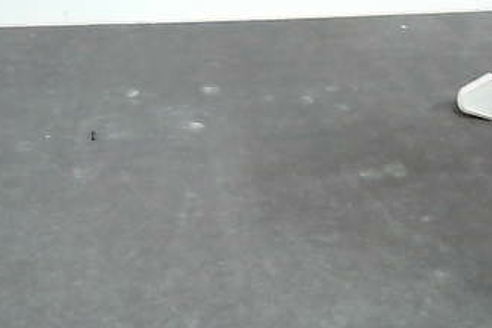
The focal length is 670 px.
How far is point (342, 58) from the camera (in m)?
0.618
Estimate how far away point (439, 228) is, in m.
0.382
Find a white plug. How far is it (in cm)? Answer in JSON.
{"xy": [488, 93], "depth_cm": 50.4}
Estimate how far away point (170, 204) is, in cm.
40.4
